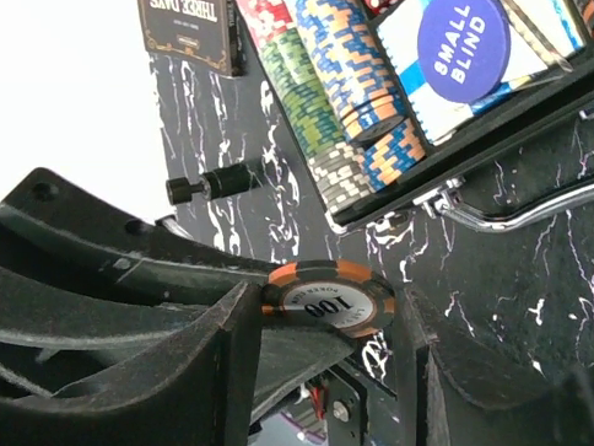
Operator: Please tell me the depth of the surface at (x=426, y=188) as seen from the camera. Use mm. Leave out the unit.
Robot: 262
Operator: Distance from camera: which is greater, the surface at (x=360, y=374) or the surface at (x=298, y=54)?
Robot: surface at (x=360, y=374)
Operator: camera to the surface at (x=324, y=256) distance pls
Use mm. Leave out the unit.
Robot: 431
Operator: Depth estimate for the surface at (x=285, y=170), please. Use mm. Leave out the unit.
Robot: 442
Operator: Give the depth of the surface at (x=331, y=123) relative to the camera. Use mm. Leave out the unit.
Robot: 309
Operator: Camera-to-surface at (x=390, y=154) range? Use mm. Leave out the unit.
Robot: 268
